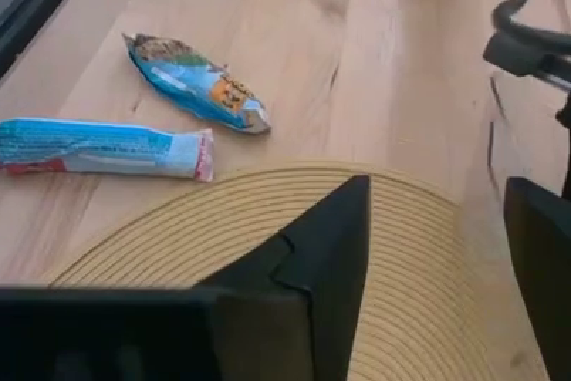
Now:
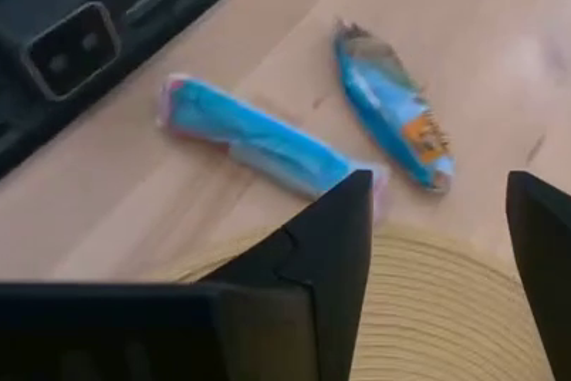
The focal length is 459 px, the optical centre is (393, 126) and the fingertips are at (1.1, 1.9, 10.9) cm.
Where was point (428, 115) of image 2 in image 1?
[225, 77]
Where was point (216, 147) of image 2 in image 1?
[51, 168]
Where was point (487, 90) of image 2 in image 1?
[279, 47]
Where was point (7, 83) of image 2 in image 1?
out of view
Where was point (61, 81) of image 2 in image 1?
out of view
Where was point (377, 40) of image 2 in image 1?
[163, 39]
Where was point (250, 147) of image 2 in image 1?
[81, 154]
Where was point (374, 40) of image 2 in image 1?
[160, 40]
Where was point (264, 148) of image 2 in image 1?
[92, 149]
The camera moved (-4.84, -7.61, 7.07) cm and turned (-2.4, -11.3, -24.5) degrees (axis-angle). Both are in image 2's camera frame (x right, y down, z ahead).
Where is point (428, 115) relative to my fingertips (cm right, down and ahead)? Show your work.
Same point in image 1: (225, 77)
Lens distortion: small
Corrected for the turn = (225, 77) rotated by (2.4, 11.3, 24.5) degrees = (356, 16)
Disparity in y = 16 - 115 = -99 px
Pixels from centre = 16 - 126 = -110 px
Depth = (focal length * move down - pixels from centre * move ahead) / disparity = (459 * (-7.61) - (-110) * 7.07) / (-99) = (-3492.99 - (-777.7)) / (-99) = -2715.29 / (-99) = 27.4 cm
Right of the camera = (x - centre x) * depth / focal length = (428 - 393) * 27.4 / 459 = 2.1 cm
Down from the camera = (y - centre y) * depth / focal length = (115 - 126) * 27.4 / 459 = -0.7 cm
Offset = (right, down, depth) - fingertips = (2.1, -0.7, 27.4) - (1.1, 1.9, 10.9) = (1.0, -2.6, 16.5) cm
Would closing now pinch that exact spot? no
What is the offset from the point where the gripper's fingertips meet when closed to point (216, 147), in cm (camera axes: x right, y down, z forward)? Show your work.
Same point in image 1: (51, 168)
Lens distortion: small
Corrected for the turn = (51, 168) rotated by (2.4, 11.3, 24.5) degrees = (187, 34)
Disparity in y = 34 - 147 = -113 px
Pixels from centre = 34 - 126 = -92 px
Depth = (focal length * move down - pixels from centre * move ahead) / disparity = (459 * (-7.61) - (-92) * 7.07) / (-113) = (-3492.99 - (-650.44)) / (-113) = -2842.55 / (-113) = 25.2 cm
Right of the camera = (x - centre x) * depth / focal length = (216 - 393) * 25.2 / 459 = -9.7 cm
Down from the camera = (y - centre y) * depth / focal length = (147 - 126) * 25.2 / 459 = 1.2 cm
Offset = (right, down, depth) - fingertips = (-9.7, 1.2, 25.2) - (1.1, 1.9, 10.9) = (-10.8, -0.7, 14.3) cm
Would closing now pinch that exact spot? no
